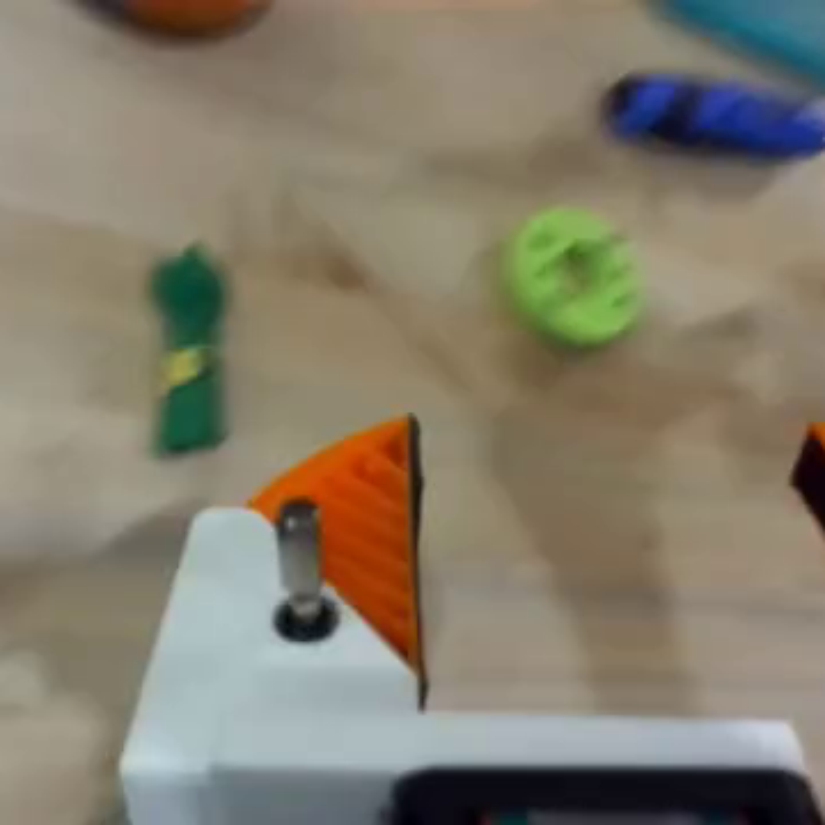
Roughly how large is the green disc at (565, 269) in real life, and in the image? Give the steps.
True size ≈ 8.9 cm
Edge pixels: (522, 226), (624, 328)
Apparent size = sqrt((624 - 522)^2 + (328 - 226)^2) = 144 px
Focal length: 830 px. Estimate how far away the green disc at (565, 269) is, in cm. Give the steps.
Distance from the camera = focal length * true size / apparent size = 830 * 8.9 / 144 = 51.3 cm
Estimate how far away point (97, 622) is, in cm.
36.5
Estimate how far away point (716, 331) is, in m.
0.58
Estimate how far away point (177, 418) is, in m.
0.38
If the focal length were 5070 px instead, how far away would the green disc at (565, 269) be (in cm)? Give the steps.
Distance from the camera = focal length * true size / apparent size = 5070 * 8.9 / 144 = 313.4 cm
